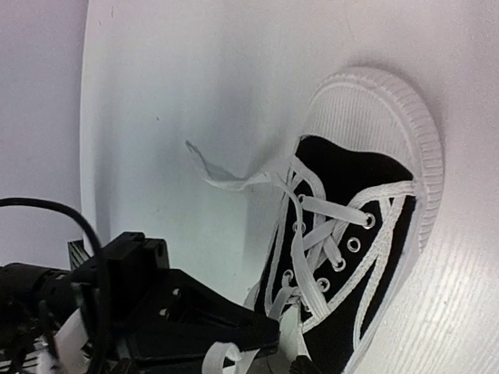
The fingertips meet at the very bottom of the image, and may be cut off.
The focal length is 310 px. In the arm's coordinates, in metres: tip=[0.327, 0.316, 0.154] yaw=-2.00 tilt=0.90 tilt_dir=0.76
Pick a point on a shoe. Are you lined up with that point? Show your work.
Shoe: pixel (357, 258)
Going straight down, the gripper lands at: (357, 285)
Error right in the picture ≈ -0.003 m
Error up in the picture ≈ 0.014 m
Picture right, in the arm's axes = (cos(yaw), sin(yaw)) = (cos(-2.00), sin(-2.00)) = (-0.416, -0.909)
Picture up, in the arm's axes = (-sin(yaw), cos(yaw)) = (0.909, -0.416)
Move = error right × picture right + error up × picture up = -0.003 × (-0.416, -0.909) + 0.014 × (0.909, -0.416) = (0.014, -0.003) m
New position = tip + move = (0.327, 0.316) + (0.014, -0.003) = (0.341, 0.313) m
Distance to move = √(0.014² + (-0.003)²) = 0.014 m
Lined up (within 0.02 m)? 0.014 < 0.02, so yes
